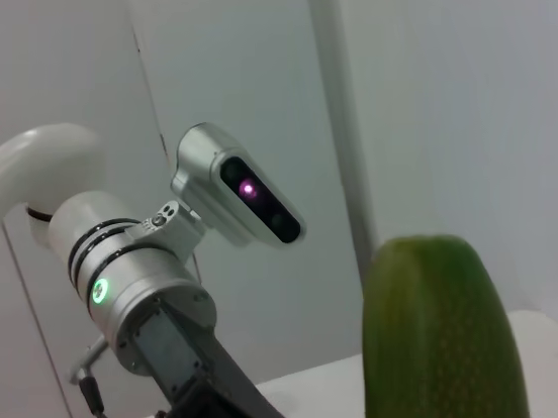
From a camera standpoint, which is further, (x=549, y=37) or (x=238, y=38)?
(x=238, y=38)

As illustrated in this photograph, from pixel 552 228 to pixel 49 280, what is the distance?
110.1 centimetres

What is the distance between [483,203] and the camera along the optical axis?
0.778 m

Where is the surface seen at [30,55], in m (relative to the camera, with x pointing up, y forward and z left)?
(0.305, 1.232, 0.490)

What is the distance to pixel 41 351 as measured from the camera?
1427 millimetres

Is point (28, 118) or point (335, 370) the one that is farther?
point (28, 118)

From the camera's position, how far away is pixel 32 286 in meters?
1.387

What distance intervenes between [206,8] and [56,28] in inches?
11.72

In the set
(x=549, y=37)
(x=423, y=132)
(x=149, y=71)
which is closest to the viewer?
(x=549, y=37)

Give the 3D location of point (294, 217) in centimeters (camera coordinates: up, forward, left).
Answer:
(-0.5, 37.0, -0.9)

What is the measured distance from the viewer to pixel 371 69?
1.055 m

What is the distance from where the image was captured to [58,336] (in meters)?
1.430

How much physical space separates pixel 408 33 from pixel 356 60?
0.819 feet

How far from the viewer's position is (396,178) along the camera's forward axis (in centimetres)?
105.9

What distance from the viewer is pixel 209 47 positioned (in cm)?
125.8

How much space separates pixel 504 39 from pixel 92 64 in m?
0.866

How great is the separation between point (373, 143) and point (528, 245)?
0.479 metres

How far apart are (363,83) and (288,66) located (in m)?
0.225

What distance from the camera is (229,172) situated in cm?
35.9

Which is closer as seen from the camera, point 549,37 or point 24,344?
point 549,37

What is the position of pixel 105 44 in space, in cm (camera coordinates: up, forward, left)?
(32.9, 124.1, 34.7)

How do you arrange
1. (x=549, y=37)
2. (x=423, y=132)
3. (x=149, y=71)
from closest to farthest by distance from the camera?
(x=549, y=37) < (x=423, y=132) < (x=149, y=71)

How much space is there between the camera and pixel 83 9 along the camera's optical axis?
122.1 centimetres
